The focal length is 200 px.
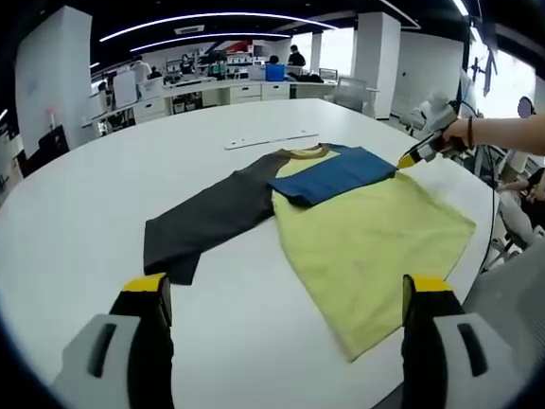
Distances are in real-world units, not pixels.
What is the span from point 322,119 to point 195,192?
60.2 cm

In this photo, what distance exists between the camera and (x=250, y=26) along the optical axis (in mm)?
4615

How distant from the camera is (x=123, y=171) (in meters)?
0.421

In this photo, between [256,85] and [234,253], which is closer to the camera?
[234,253]

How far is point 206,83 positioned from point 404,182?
2.924 metres

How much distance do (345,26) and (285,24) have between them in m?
2.058

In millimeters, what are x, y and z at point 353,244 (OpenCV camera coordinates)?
(109, 56, 252)

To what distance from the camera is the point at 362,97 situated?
2.308 m

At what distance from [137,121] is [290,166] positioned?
2.147 metres

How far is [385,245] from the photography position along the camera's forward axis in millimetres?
246

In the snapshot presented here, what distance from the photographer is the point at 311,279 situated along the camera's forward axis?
0.215m

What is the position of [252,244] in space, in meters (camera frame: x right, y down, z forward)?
(-0.027, 0.053, 0.258)

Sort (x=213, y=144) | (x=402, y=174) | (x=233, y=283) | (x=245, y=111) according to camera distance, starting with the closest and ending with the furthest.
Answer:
(x=233, y=283)
(x=402, y=174)
(x=213, y=144)
(x=245, y=111)

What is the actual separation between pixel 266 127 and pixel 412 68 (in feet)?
17.115

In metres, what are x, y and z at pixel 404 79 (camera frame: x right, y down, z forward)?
(3.302, -3.132, 3.461)

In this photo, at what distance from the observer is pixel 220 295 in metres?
0.200

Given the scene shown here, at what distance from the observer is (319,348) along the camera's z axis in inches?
5.98

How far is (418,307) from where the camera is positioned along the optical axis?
0.062 meters

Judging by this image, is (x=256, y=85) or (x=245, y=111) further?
(x=256, y=85)

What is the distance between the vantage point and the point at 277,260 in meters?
0.239

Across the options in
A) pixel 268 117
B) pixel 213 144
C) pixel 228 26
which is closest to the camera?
pixel 213 144

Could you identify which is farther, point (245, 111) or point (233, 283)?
point (245, 111)

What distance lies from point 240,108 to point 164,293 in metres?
0.957
